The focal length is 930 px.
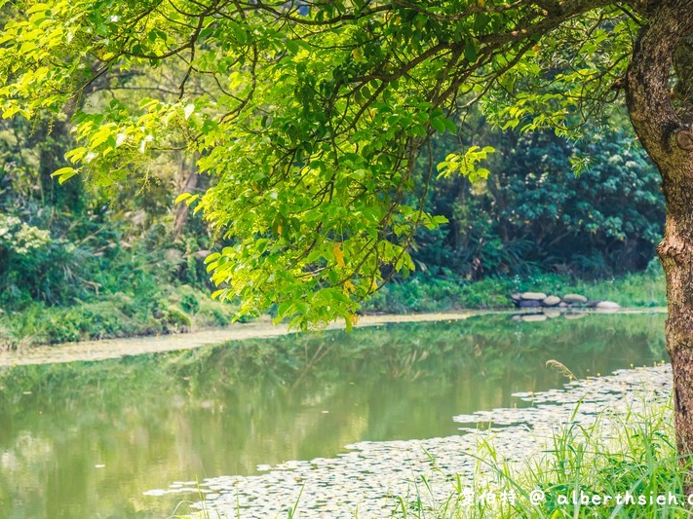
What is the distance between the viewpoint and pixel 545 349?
16.6m

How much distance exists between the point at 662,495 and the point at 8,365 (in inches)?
470

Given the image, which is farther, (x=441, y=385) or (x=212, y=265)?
(x=441, y=385)

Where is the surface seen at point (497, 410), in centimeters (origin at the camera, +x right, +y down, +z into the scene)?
(172, 172, 1057)

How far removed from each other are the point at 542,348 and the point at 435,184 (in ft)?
30.7

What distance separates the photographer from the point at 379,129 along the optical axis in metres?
4.05

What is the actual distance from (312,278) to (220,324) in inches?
601

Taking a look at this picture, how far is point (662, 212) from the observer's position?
26.8 metres

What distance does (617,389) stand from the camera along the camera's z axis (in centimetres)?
1138

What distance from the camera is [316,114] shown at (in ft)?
12.9

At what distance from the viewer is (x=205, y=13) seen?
3.96 meters

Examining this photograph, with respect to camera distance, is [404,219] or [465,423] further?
[465,423]

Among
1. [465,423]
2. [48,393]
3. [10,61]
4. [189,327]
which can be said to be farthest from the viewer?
[189,327]

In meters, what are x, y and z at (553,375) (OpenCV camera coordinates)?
(2.99, 1.68, 13.39)

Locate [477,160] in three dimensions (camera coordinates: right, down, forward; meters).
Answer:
(0.79, -0.60, 5.58)

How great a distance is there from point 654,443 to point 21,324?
41.2 feet

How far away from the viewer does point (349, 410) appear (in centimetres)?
1098

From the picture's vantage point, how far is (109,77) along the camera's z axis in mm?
18101

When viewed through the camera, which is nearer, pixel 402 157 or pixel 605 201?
pixel 402 157

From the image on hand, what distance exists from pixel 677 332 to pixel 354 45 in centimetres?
191

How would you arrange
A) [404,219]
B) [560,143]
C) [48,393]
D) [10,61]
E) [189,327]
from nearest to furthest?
[10,61] → [404,219] → [48,393] → [189,327] → [560,143]

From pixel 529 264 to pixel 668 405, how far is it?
69.5 feet

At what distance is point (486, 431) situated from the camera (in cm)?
878
